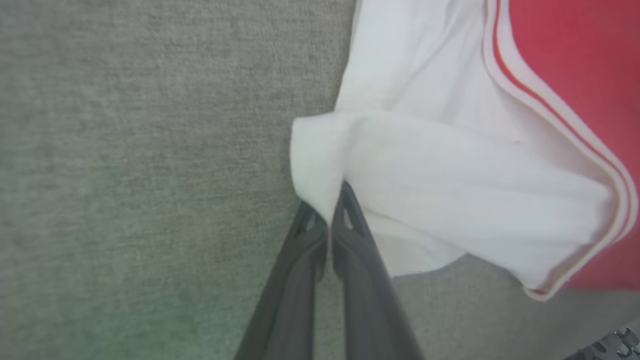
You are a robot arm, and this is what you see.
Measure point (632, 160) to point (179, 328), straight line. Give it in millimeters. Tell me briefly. The estimated distance from point (179, 328) to point (632, 160) is 204 mm.
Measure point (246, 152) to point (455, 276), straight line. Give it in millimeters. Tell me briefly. The estimated distance from point (455, 276) to point (246, 152) is 96 mm.
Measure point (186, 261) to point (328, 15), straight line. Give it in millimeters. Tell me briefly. The estimated distance from point (328, 15) to point (186, 261) is 90 mm.
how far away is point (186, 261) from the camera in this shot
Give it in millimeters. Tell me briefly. Along the camera's viewing axis, point (186, 261) is 96 mm out.
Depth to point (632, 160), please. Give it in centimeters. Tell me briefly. Point (632, 160) appears at a camera distance of 12.9 cm.
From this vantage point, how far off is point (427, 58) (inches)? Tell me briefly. Point (427, 58) is at a depth of 4.0 in.
